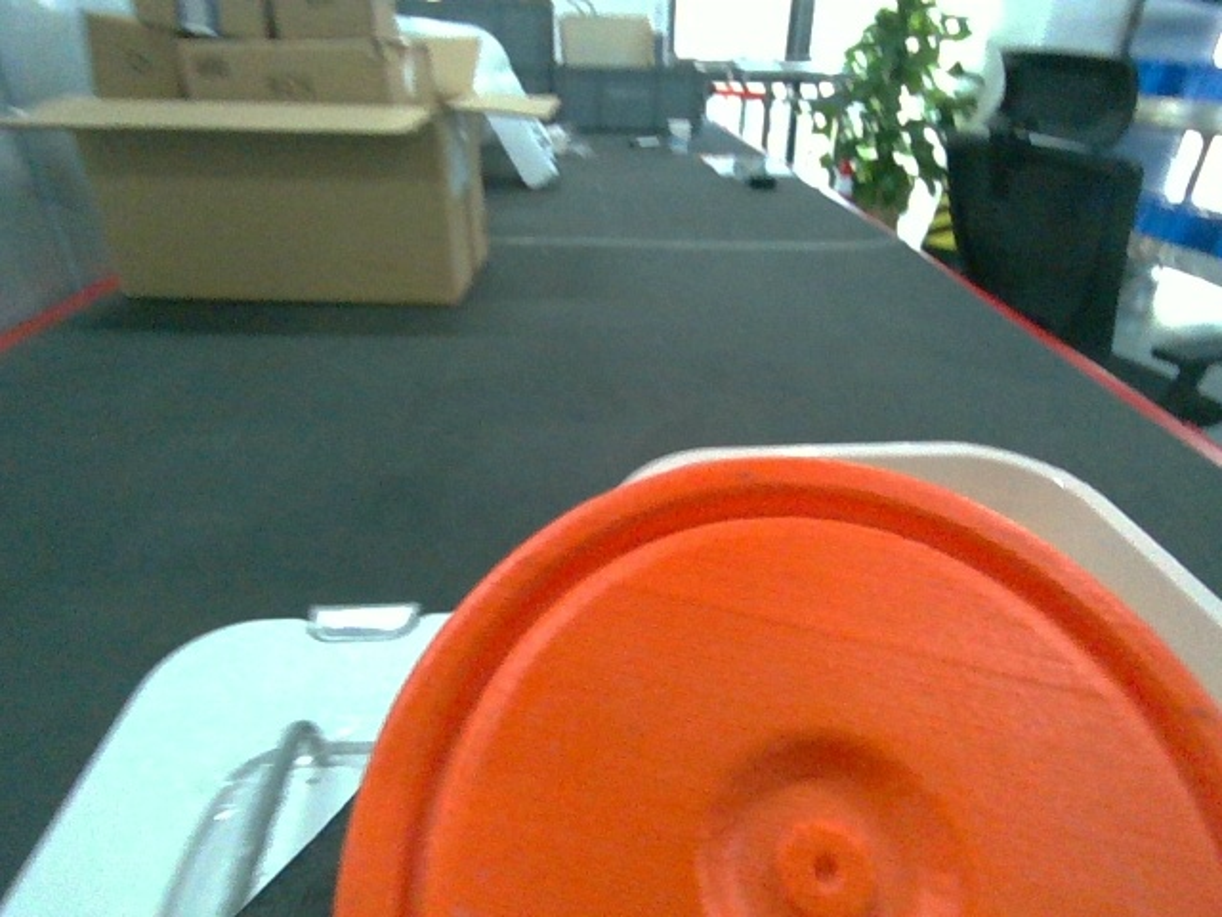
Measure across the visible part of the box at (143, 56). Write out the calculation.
Physical span ≈ 10.0 cm
Edge pixels: (90, 56), (176, 56)
Span in the image = 176 - 90 = 86 px
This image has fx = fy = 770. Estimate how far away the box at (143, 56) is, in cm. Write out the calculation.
Depth = focal length · physical span / span in the image = 770 · 10.0 / 86 = 89.5 cm
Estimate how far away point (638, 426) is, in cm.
75.0
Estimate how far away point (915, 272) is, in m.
1.227
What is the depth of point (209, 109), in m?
0.878
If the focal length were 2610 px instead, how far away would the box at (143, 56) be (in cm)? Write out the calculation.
Depth = focal length · physical span / span in the image = 2610 · 10.0 / 86 = 303.5 cm
